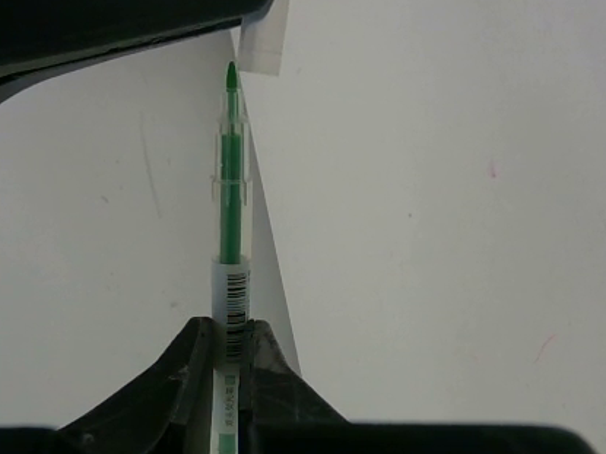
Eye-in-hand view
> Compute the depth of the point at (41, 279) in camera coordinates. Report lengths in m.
0.708 metres
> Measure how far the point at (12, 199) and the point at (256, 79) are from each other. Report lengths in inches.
14.3 inches
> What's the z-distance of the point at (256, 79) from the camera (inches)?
29.5 inches
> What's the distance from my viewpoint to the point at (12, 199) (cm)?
74.1 centimetres
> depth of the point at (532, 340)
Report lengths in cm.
28.7 centimetres
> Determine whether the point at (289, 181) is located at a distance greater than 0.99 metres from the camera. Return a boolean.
False
